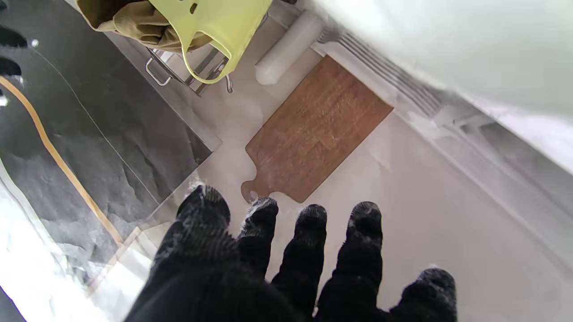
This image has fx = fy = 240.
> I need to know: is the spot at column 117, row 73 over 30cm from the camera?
yes
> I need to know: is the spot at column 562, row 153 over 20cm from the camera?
yes
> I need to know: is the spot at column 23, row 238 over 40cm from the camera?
yes
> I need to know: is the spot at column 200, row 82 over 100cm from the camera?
no
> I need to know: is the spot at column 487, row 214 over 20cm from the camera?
yes
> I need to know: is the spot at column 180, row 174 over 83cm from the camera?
no
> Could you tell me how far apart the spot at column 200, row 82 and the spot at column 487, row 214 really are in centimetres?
58.7cm
